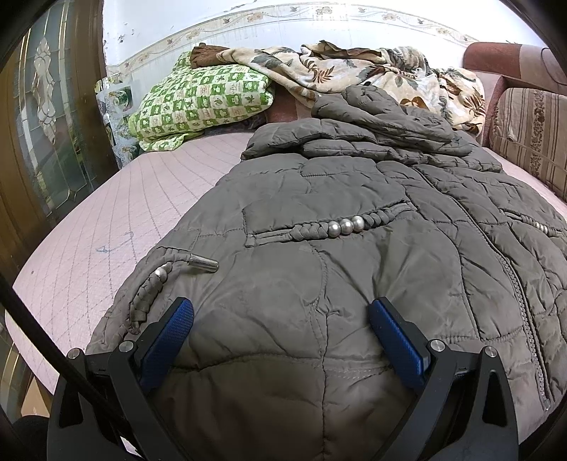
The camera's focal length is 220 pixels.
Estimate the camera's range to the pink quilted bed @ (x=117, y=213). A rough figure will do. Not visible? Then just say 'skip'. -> 29 cm
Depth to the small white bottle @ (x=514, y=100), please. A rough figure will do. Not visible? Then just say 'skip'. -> skip
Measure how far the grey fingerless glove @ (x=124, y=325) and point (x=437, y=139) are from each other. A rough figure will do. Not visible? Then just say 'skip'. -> skip
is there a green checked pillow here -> yes
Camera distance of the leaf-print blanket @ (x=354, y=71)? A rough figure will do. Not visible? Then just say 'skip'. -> 52 cm
